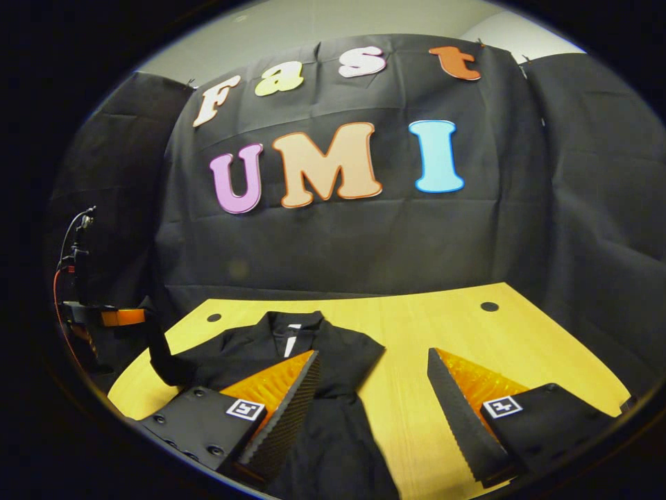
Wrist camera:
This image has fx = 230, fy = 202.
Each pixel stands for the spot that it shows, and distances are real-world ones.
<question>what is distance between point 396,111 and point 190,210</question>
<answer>Measured in 3D, the distance from point 396,111 to point 190,210 is 98.8 centimeters.</answer>
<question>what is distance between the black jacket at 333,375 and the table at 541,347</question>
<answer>Measured in 3D, the distance from the black jacket at 333,375 to the table at 541,347 is 43.2 centimeters.</answer>
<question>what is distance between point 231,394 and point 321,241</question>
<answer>Measured in 3D, the distance from point 231,394 to point 321,241 is 74.7 centimeters.</answer>
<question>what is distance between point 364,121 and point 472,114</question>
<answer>Measured in 3D, the distance from point 364,121 to point 472,114 is 38.9 centimeters.</answer>
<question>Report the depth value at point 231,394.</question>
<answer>From the viewpoint of this photo, point 231,394 is 8.2 centimeters away.</answer>
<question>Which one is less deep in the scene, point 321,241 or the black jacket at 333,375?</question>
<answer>Of the black jacket at 333,375 and point 321,241, the one nearer the lens is the black jacket at 333,375.</answer>
